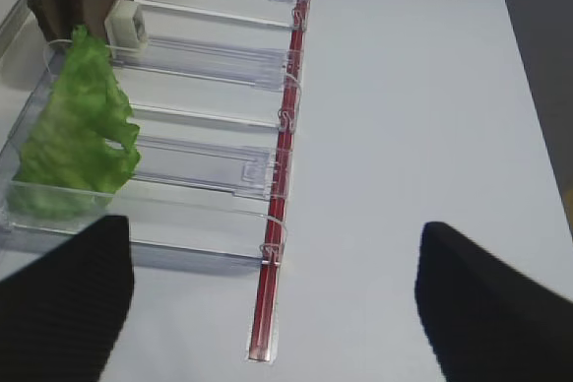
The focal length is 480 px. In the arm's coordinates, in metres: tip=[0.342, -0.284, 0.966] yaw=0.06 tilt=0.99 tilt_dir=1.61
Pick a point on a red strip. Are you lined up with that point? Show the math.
Red strip: at (284, 169)
Going straight down, the gripper lands at: (265, 370)
Offset right in the image: about 0.011 m
Offset up in the image: about 0.130 m
Image right, in the arm's axes = (cos(yaw), sin(yaw)) = (cos(0.06), sin(0.06)) = (0.998, 0.060)
Image up, in the arm's axes = (-sin(yaw), cos(yaw)) = (-0.060, 0.998)
Move = offset right * image right + offset up * image up = 0.011 * (0.998, 0.060) + 0.130 * (-0.060, 0.998) = (0.003, 0.130) m
New position = tip + move = (0.342, -0.284) + (0.003, 0.130) = (0.345, -0.154) m
Distance to move = sqrt(0.003^2 + 0.130^2) = 0.130 m
Lined up (within 0.02 m)? 0.130 >= 0.02, so no
